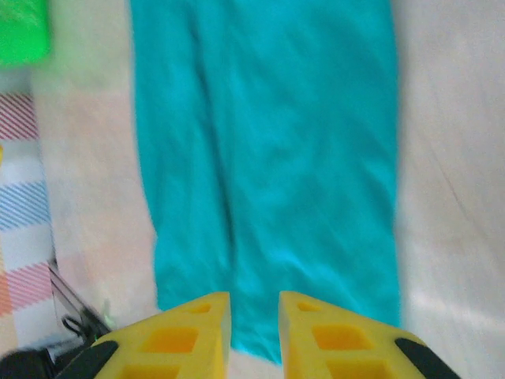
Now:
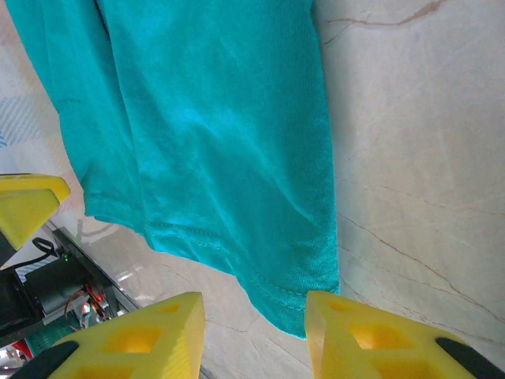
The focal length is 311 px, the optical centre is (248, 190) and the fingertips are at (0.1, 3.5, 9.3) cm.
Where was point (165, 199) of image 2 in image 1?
[253, 310]
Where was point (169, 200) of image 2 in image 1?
[256, 312]
